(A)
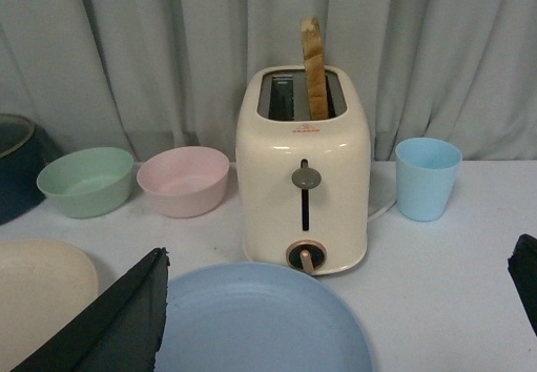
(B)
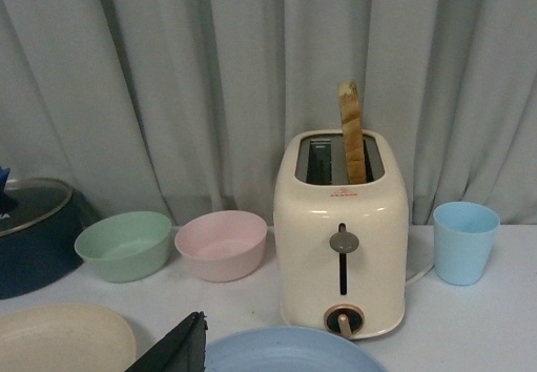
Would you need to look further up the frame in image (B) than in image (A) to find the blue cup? No
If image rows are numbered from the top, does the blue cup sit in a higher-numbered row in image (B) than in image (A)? Yes
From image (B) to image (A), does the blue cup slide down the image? No
